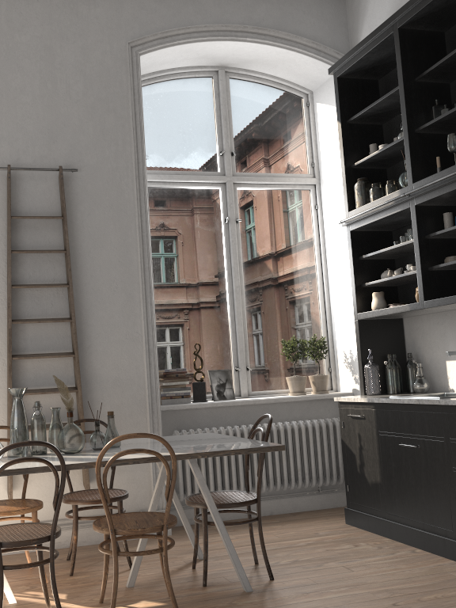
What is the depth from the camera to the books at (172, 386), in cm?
573.6
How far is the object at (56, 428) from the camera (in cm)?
411.0
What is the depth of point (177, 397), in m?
5.702
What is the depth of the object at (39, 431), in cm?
401.2
